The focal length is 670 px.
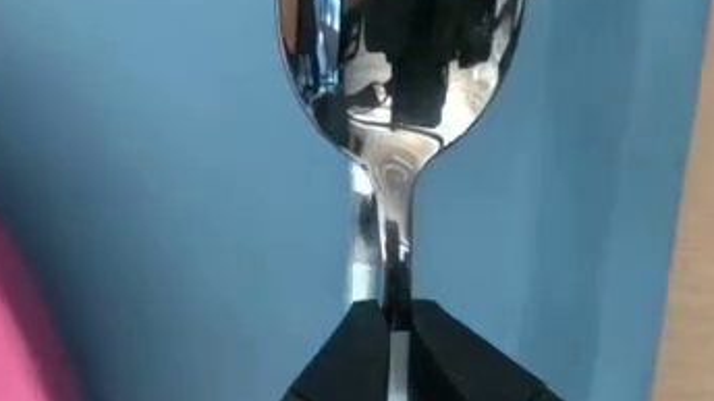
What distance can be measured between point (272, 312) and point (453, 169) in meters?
0.053

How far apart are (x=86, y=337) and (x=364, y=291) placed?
0.238ft

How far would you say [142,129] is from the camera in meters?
0.151

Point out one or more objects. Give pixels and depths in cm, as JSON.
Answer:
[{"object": "tray floor", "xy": [171, 67], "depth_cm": 14.6}]

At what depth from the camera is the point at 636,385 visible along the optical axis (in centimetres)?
13.9

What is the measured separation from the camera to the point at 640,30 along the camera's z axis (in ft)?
0.419

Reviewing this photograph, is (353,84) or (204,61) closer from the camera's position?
(353,84)

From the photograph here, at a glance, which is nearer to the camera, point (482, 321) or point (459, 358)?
point (459, 358)

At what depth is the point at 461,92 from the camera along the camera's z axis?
0.325ft

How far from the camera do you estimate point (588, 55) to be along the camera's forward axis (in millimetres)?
130

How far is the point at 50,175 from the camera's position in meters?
0.158

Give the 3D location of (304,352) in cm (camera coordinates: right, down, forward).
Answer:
(-1.2, 3.5, 15.5)

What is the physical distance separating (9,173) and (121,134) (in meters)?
0.032

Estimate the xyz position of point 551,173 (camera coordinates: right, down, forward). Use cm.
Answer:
(3.9, -0.5, 13.6)

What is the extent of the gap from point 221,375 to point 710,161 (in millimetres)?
116

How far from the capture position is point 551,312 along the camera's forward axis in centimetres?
14.2

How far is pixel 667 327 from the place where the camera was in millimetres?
139
